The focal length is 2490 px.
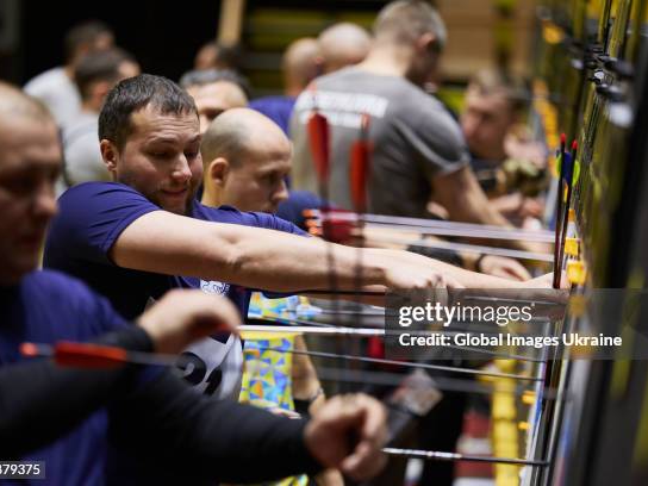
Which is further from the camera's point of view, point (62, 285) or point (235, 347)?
point (235, 347)

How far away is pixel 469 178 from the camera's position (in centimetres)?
942

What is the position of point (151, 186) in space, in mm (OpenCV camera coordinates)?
(-380, -125, 5500)

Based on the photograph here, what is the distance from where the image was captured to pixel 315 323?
6594mm

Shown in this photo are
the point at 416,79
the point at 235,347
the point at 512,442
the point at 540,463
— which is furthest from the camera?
the point at 416,79

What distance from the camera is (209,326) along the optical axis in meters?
3.65

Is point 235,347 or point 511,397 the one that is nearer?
point 235,347

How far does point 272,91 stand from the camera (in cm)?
1990

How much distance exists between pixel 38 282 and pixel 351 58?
8.60 meters

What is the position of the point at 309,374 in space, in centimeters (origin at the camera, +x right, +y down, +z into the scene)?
(-4, 38, 717)

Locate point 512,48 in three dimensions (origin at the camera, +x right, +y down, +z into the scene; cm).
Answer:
(157, -162, 2074)

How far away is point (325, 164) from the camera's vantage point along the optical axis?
3995 mm

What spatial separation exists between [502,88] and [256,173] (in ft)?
22.5

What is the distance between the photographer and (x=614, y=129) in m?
4.35

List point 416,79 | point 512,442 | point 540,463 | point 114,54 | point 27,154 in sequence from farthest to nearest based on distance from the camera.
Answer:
1. point 114,54
2. point 416,79
3. point 512,442
4. point 540,463
5. point 27,154

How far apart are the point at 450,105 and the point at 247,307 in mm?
13681

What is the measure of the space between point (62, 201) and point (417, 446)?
12.5ft

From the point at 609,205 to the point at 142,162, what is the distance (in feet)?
5.75

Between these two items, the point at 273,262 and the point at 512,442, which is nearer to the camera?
the point at 273,262

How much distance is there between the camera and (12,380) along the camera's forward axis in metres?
3.41

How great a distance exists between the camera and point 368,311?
6311mm

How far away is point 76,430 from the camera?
3.93 metres

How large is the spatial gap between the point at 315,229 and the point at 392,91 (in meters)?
2.36
